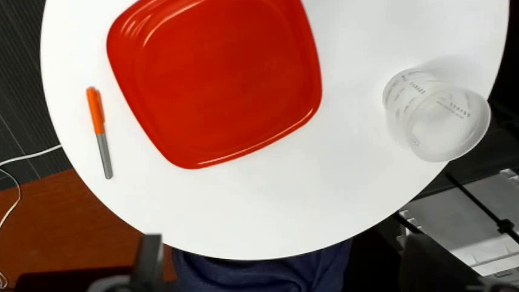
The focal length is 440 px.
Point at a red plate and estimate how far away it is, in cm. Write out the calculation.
Location: (214, 53)
Edges: (127, 100), (309, 27)
Apparent size = √((309 − 127)² + (100 − 27)²) = 196 px
Real size ≈ 25.2 cm
Distance = focal length × real size ÷ apparent size = 440 × 25.2 ÷ 196 = 56.6 cm
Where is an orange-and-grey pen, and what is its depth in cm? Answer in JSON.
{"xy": [93, 95], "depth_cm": 59.8}
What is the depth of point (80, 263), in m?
1.69
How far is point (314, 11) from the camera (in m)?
0.56
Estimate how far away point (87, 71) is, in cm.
58.6
